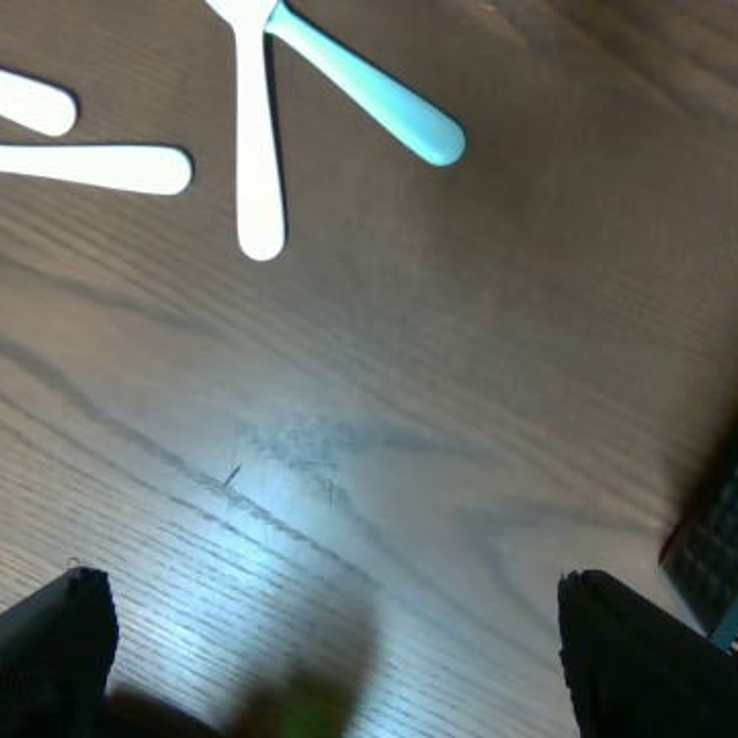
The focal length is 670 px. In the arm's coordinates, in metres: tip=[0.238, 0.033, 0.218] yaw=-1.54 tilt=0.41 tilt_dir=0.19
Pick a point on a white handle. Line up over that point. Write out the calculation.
White handle: at (33, 103)
Where the gripper would land: (360, 415)
Offset right in the image ~ -0.163 m
Offset up in the image ~ 0.153 m
Image right, in the arm's axes = (cos(yaw), sin(yaw)) = (cos(-1.54), sin(-1.54)) = (0.031, -1.000)
Image up, in the arm's axes = (-sin(yaw), cos(yaw)) = (1.000, 0.031)
Move = offset right * image right + offset up * image up = -0.163 * (0.031, -1.000) + 0.153 * (1.000, 0.031) = (0.148, 0.168) m
Goal = tip + move = (0.238, 0.033) + (0.148, 0.168) = (0.386, 0.201) m
Length of the move = sqrt(0.148**2 + 0.168**2) = 0.224 m
Lined up before the move (within 0.02 m)? 0.224 >= 0.02, so no
